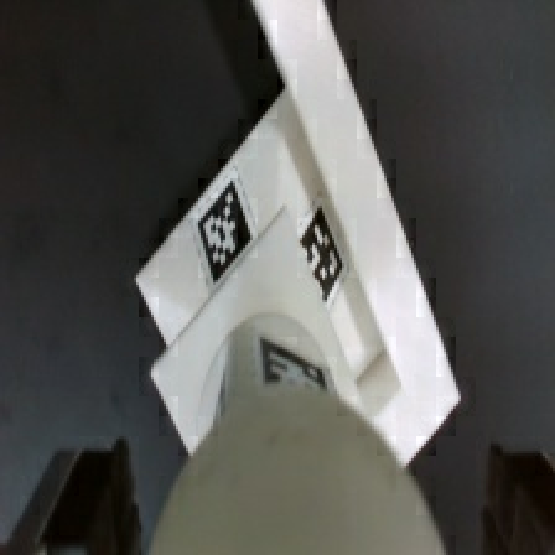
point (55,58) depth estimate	17.5 centimeters.
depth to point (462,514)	22.0 centimeters.
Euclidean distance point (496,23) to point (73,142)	19.9 centimeters.
